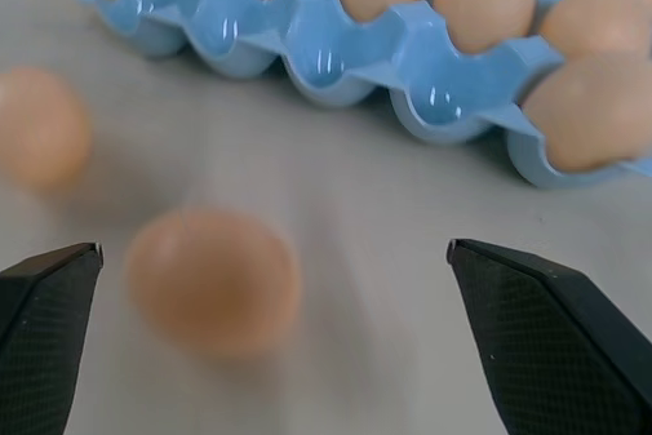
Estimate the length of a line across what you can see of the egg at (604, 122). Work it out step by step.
Actual size: about 3.9 cm
Opposite edges: (586, 57), (615, 160)
Apparent size = sqrt((615 - 586)^2 + (160 - 57)^2) = 107 px
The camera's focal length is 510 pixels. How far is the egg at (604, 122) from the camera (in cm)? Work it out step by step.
Distance from the camera = focal length * actual size / apparent size = 510 * 3.9 / 107 = 18.6 cm
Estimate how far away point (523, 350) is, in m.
0.08
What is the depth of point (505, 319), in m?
0.08
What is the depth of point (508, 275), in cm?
8.1
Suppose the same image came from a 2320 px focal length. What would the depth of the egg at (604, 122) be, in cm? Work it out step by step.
Distance from the camera = focal length * actual size / apparent size = 2320 * 3.9 / 107 = 84.6 cm
